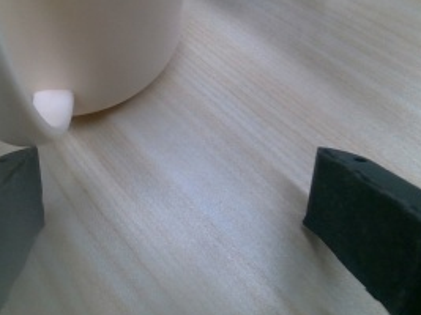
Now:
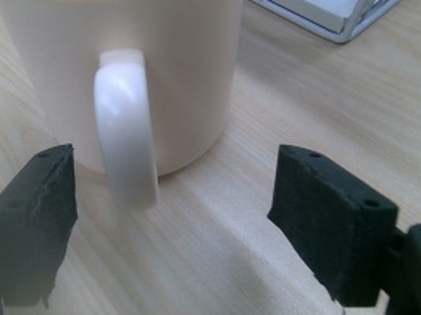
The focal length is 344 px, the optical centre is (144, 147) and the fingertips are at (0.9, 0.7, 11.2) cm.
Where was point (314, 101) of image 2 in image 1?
[286, 37]
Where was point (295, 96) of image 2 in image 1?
[264, 30]
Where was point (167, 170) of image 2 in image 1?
[95, 109]
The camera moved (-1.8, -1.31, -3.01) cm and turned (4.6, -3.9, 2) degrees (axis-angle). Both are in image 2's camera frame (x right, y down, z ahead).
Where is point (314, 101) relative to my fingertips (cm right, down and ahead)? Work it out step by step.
Same point in image 1: (286, 37)
Lens distortion: small
With the camera's turn undone = (286, 37) rotated by (-4.6, 3.9, -2) degrees = (307, 59)
Shift in y = 59 - 101 = -42 px
Pixels from centre = 59 - 147 = -88 px
Depth = (focal length * move down - pixels from centre * move ahead) / shift = (344 * (-1.31) - (-88) * (-3.01)) / (-42) = (-450.64 - 264.88) / (-42) = -715.52 / (-42) = 17.0 cm
Right of the camera = (x - centre x) * depth / focal length = (314 - 144) * 17.0 / 344 = 8.4 cm
Down from the camera = (y - centre y) * depth / focal length = (101 - 147) * 17.0 / 344 = -2.3 cm
Offset = (right, down, depth) - fingertips = (8.4, -2.3, 17.0) - (0.9, 0.7, 11.2) = (7.5, -3.0, 5.8) cm
Between the fingers? no
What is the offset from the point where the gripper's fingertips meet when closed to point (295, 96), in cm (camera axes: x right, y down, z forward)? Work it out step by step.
Same point in image 1: (264, 30)
Lens distortion: small
With the camera's turn undone = (264, 30) rotated by (-4.6, 3.9, -2) degrees = (284, 53)
Shift in y = 53 - 96 = -43 px
Pixels from centre = 53 - 147 = -94 px
Depth = (focal length * move down - pixels from centre * move ahead) / shift = (344 * (-1.31) - (-94) * (-3.01)) / (-43) = (-450.64 - 282.94) / (-43) = -733.58 / (-43) = 17.1 cm
Right of the camera = (x - centre x) * depth / focal length = (295 - 144) * 17.1 / 344 = 7.5 cm
Down from the camera = (y - centre y) * depth / focal length = (96 - 147) * 17.1 / 344 = -2.5 cm
Offset = (right, down, depth) - fingertips = (7.5, -2.5, 17.1) - (0.9, 0.7, 11.2) = (6.6, -3.2, 5.9) cm
Between the fingers? no
